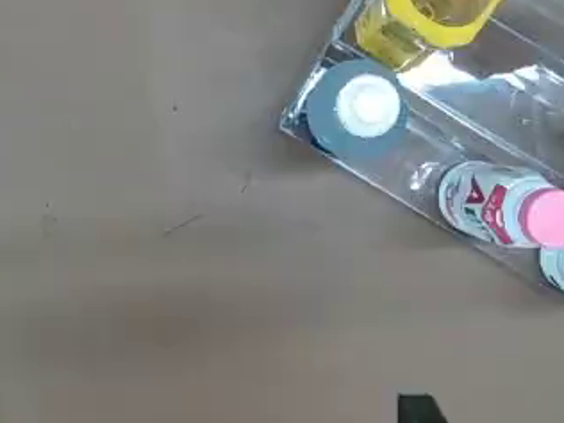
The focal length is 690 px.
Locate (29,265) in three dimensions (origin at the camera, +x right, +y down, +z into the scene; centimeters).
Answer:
(-24.5, 5.2, 66.1)

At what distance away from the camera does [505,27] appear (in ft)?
1.99

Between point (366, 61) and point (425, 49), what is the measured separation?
40 mm

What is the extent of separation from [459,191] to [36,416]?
0.45 meters

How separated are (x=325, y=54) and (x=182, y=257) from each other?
0.24 meters

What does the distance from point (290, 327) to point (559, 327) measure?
0.26m

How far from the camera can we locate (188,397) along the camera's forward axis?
678 millimetres

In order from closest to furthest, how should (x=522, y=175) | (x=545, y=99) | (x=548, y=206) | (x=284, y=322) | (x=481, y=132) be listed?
(x=548, y=206), (x=522, y=175), (x=481, y=132), (x=545, y=99), (x=284, y=322)

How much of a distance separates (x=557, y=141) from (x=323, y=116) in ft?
0.91

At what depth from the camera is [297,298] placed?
67.1cm

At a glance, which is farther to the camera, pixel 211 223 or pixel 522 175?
pixel 211 223

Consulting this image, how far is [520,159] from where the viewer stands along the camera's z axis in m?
0.60

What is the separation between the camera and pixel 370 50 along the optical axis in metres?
0.53

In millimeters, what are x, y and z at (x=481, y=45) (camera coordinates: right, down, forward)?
(177, -149, 618)

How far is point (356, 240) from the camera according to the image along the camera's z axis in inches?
26.22

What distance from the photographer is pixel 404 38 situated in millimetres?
440

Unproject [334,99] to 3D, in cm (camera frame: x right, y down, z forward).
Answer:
(3.3, -7.2, 44.1)

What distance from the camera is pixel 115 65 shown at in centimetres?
64.3

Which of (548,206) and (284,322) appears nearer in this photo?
(548,206)

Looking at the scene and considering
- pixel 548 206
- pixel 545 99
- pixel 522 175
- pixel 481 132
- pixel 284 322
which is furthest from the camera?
pixel 284 322

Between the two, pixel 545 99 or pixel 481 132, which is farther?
pixel 545 99

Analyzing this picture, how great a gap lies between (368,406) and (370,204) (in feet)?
0.64

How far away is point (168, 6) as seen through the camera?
639 mm
